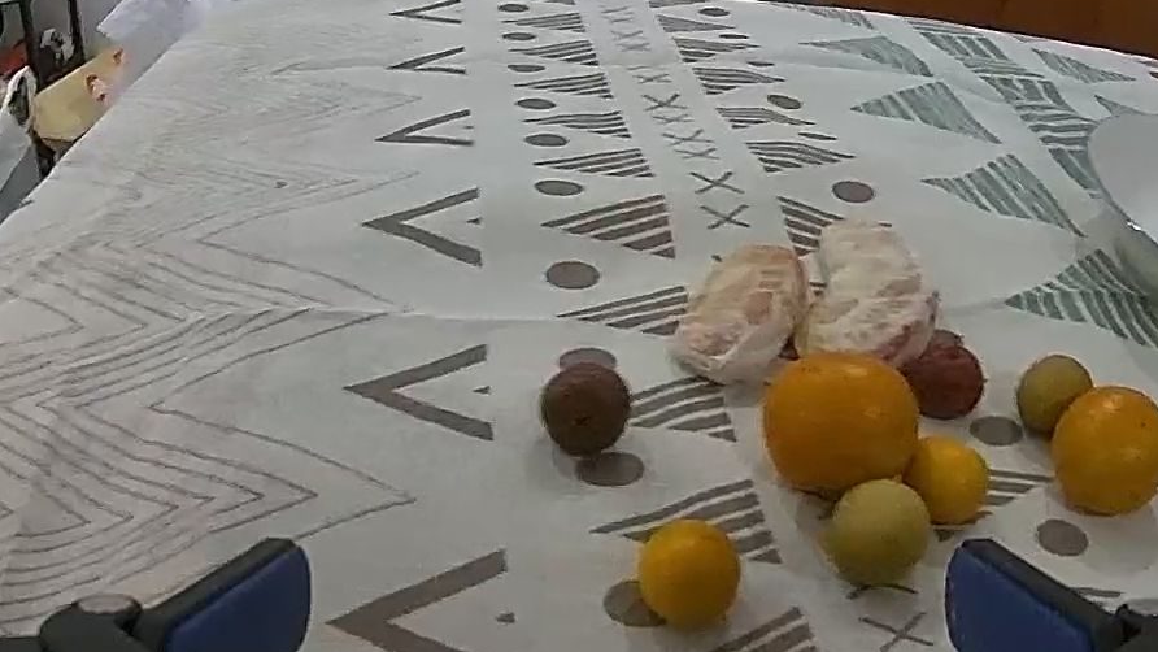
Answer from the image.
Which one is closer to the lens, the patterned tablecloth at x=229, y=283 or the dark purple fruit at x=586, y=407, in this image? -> The dark purple fruit
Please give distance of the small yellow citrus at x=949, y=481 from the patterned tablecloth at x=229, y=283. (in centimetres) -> Approx. 24.1 cm
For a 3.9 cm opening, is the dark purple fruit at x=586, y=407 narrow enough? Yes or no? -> Yes
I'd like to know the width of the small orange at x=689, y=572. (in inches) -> Approx. 1.0 in
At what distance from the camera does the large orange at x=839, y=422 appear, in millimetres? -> Approx. 248 mm
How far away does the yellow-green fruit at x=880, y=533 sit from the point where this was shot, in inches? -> Approx. 9.2 in
